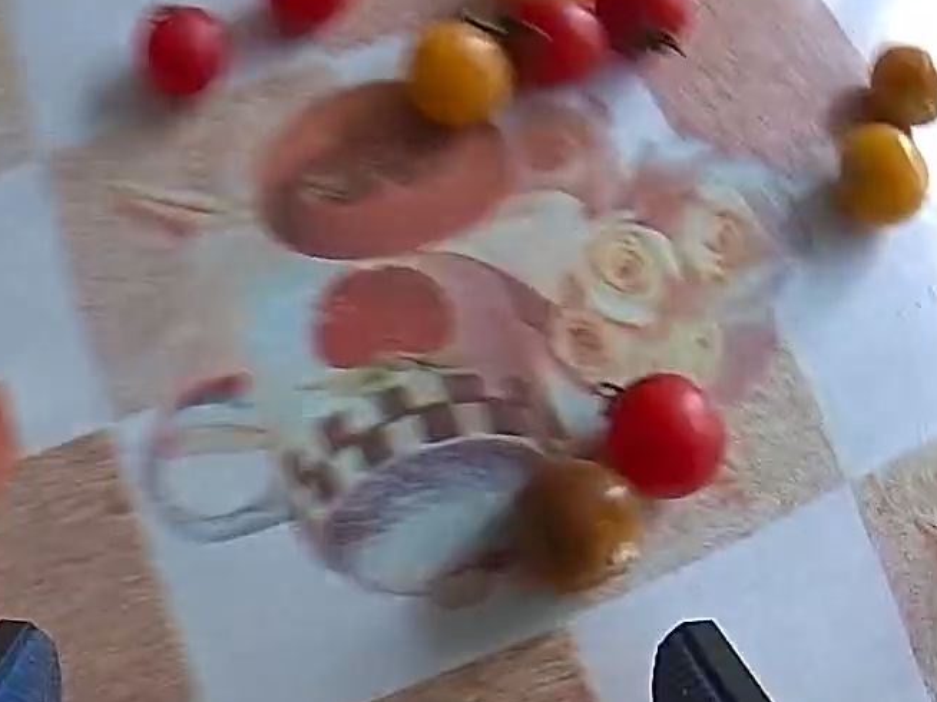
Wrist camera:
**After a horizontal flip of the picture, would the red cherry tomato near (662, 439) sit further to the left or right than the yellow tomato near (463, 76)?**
left

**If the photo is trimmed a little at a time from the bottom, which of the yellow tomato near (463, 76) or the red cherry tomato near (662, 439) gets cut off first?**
the red cherry tomato

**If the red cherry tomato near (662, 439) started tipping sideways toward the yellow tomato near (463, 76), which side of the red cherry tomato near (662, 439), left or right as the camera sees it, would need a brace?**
left

